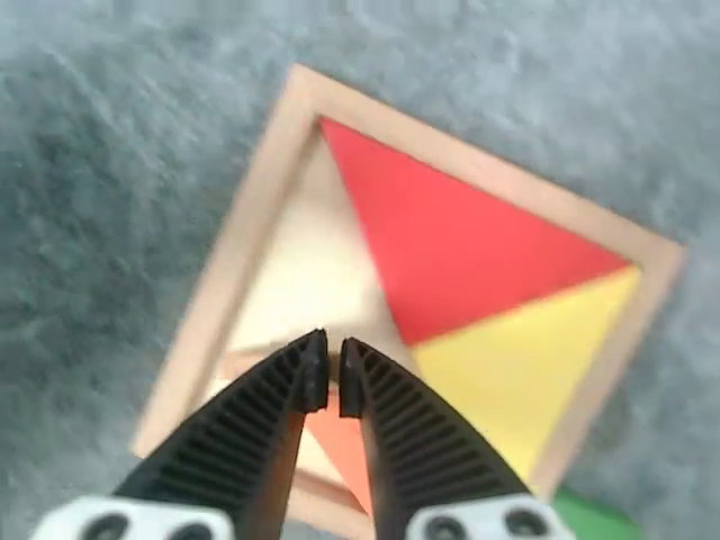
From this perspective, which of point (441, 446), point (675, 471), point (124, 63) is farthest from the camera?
point (675, 471)

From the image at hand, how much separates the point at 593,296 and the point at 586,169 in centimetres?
3.6

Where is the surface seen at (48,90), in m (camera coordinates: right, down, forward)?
(-0.082, -0.047, 0.138)

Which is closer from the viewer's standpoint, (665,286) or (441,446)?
(441,446)

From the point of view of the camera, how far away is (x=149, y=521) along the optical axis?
0.070 m

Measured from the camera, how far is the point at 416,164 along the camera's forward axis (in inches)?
5.45

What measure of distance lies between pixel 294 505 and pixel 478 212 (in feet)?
0.332

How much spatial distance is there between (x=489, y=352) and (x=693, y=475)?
0.080m

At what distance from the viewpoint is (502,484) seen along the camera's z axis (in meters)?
0.079

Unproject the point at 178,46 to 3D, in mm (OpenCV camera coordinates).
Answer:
(-47, -58, 137)

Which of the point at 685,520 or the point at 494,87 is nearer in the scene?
the point at 494,87

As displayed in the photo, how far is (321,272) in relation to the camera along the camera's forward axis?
0.479 ft

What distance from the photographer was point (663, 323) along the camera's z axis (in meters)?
0.150

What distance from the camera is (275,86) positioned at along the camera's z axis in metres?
0.139

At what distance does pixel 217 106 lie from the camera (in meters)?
0.139

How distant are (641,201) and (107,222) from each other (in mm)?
151

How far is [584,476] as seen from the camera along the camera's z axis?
158 millimetres

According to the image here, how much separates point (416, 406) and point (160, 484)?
0.157ft

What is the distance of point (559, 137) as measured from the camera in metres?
0.142

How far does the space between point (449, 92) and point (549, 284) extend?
0.195ft

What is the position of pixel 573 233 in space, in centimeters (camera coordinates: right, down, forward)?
(6.0, -0.8, 14.0)

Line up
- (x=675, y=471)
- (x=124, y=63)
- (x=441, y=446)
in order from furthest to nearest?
(x=675, y=471) > (x=124, y=63) > (x=441, y=446)

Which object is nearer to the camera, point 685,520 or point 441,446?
point 441,446
